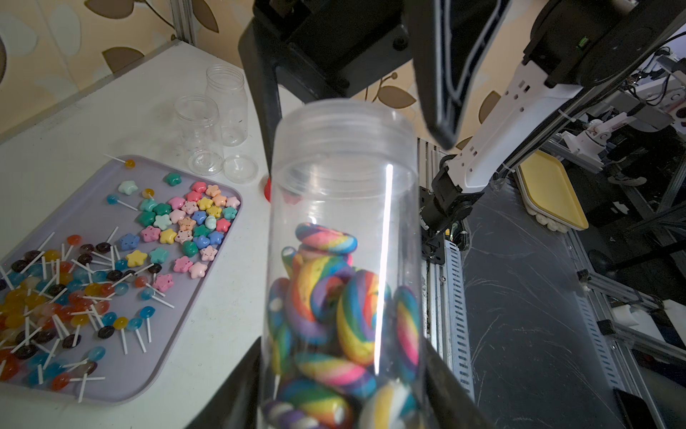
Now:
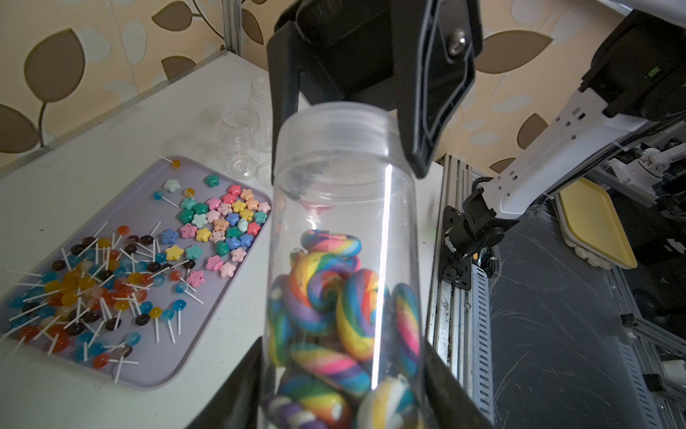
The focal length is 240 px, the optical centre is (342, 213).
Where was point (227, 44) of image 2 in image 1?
[178, 34]
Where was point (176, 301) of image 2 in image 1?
[143, 309]
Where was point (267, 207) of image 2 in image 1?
[236, 202]
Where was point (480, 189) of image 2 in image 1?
[446, 167]
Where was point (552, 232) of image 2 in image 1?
[515, 203]
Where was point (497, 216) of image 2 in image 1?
[464, 191]
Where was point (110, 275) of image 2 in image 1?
[63, 289]
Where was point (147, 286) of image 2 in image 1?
[108, 296]
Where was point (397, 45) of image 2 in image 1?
moved
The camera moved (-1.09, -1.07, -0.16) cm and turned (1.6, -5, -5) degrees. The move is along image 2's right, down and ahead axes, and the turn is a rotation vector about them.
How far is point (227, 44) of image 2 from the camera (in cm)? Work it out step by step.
Same point in image 1: (178, 34)
Lens distortion: small, but non-square pixels can throw off triangulation
Depth by eye ≈ 71.4 cm
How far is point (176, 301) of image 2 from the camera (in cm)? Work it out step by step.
Same point in image 1: (143, 309)
Lens distortion: small
With the camera's turn undone = (143, 309) rotated by (-1.6, 5, 5) degrees = (167, 294)
Disparity in x = 167 - 176 = -9 px, too small to triangulate
Depth by eye ≈ 33.3 cm
